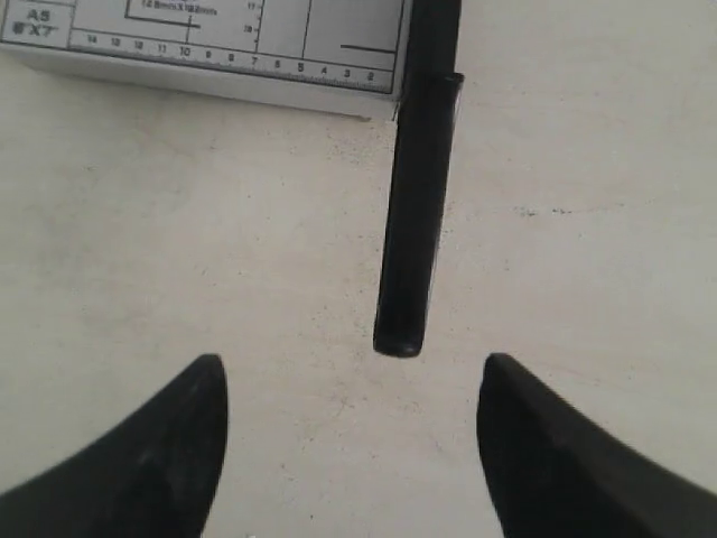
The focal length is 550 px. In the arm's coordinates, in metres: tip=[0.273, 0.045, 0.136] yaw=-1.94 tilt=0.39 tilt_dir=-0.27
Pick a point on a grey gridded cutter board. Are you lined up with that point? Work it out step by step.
Grey gridded cutter board: at (322, 55)
Where the gripper would land: (362, 322)
Gap right in the image ~ -0.018 m
Gap up in the image ~ 0.116 m
Image right, in the arm's axes = (cos(yaw), sin(yaw)) = (cos(-1.94), sin(-1.94)) = (-0.361, -0.933)
Image up, in the arm's axes = (-sin(yaw), cos(yaw)) = (0.933, -0.361)
Move = gap right * image right + gap up * image up = -0.018 * (-0.361, -0.933) + 0.116 * (0.933, -0.361) = (0.115, -0.025) m
Target = tip + move = (0.273, 0.045) + (0.115, -0.025) = (0.388, 0.020) m
Length of the move = sqrt(0.115**2 + (-0.025)**2) = 0.118 m
Lined up (within 0.02 m)? 0.118 >= 0.02, so no
